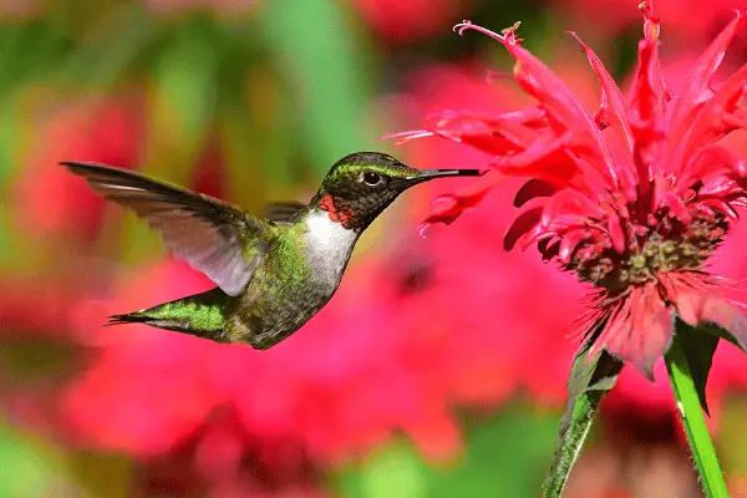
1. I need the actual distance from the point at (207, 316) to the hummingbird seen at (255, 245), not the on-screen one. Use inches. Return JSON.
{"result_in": 0.9}
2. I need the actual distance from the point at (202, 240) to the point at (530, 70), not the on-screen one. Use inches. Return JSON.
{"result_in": 3.4}
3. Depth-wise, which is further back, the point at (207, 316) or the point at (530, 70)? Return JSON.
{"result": "point at (207, 316)"}
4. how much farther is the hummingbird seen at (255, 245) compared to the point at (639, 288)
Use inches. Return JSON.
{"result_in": 2.4}
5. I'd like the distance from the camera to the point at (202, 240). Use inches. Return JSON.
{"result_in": 16.0}
